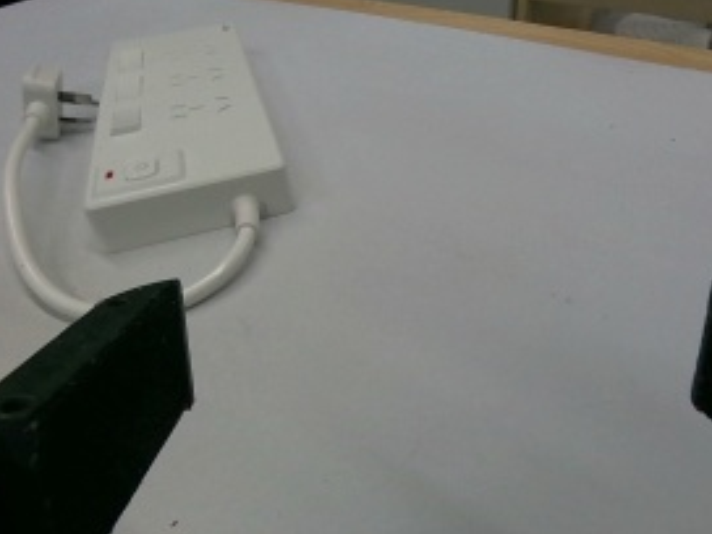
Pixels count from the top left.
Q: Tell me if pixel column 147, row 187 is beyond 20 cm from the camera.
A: Yes
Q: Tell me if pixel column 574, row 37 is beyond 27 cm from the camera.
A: Yes
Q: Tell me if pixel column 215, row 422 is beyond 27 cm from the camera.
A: No
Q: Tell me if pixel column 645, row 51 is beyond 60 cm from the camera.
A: No
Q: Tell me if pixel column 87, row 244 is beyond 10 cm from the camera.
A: Yes
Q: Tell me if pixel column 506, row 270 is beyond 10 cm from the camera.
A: Yes
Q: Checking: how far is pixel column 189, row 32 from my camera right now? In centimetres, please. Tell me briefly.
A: Estimated at 39.9 cm.
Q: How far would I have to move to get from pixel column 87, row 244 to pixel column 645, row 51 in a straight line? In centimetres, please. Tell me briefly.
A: approx 40.8 cm
